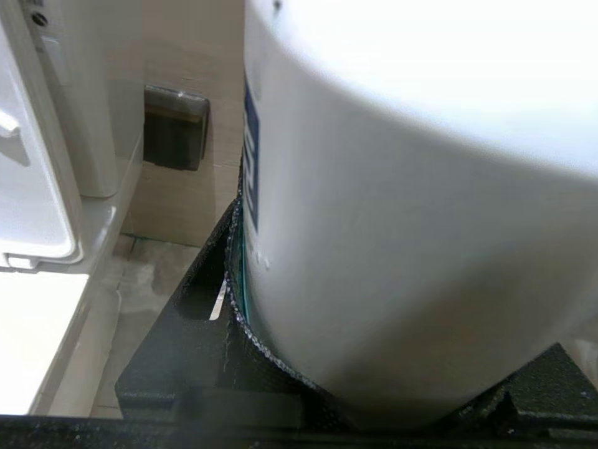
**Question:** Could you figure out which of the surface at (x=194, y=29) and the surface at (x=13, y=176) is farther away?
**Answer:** the surface at (x=194, y=29)

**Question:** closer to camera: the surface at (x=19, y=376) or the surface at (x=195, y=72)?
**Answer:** the surface at (x=19, y=376)

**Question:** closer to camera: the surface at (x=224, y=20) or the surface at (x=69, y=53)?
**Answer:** the surface at (x=69, y=53)

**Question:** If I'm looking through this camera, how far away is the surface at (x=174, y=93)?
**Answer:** 0.601m

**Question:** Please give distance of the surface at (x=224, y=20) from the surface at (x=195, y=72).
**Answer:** 0.089m

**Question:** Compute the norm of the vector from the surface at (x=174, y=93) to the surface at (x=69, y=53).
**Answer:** 0.304m

